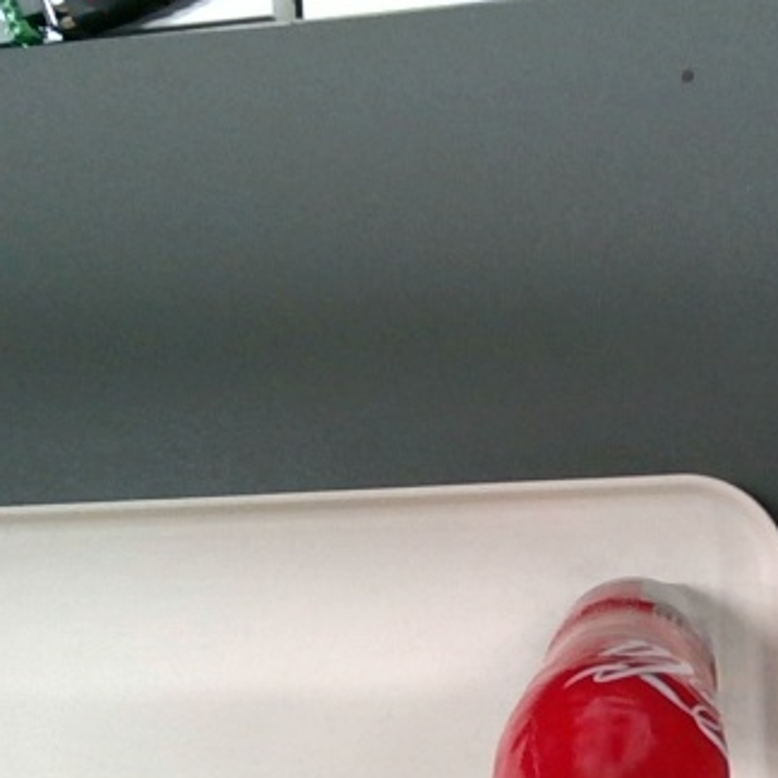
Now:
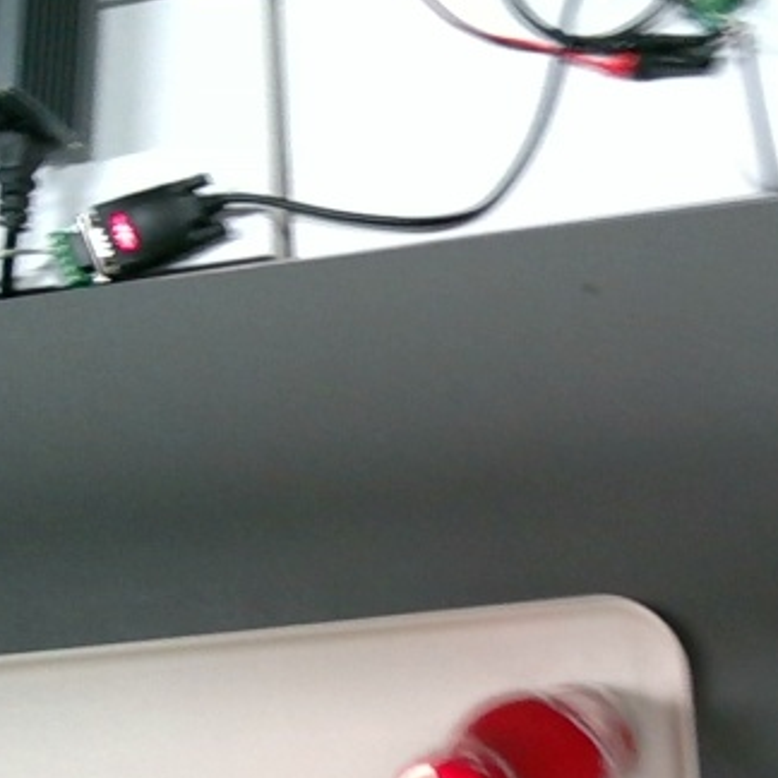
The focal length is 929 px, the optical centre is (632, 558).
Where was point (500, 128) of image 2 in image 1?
out of view
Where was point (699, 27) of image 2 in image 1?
out of view
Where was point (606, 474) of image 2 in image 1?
[698, 319]
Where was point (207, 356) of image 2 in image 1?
[192, 143]
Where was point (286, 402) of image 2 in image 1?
[292, 207]
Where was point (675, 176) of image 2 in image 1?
out of view
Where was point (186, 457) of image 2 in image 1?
[163, 272]
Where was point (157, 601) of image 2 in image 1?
[126, 453]
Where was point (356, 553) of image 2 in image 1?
[376, 404]
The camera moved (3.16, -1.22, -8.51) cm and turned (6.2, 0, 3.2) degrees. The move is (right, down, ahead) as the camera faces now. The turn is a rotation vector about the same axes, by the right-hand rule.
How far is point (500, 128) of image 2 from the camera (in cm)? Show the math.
In image 1: out of view, so can't triangulate
Estimated depth ~ 52.3 cm
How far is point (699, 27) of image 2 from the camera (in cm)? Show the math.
In image 1: out of view, so can't triangulate
Estimated depth ~ 51.3 cm
